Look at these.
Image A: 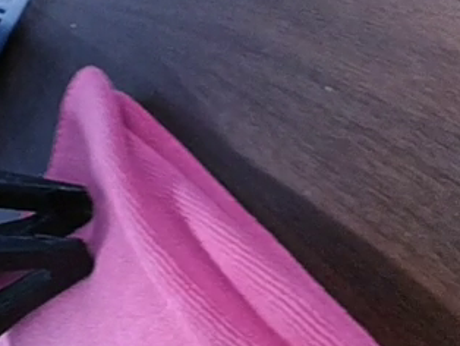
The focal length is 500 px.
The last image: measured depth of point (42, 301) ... 16 centimeters
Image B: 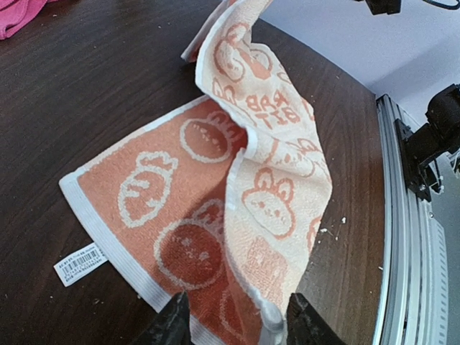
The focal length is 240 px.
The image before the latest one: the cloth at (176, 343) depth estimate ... 13 centimeters
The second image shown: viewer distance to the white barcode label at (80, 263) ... 12 centimeters
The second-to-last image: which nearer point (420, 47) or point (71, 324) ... Point (420, 47)
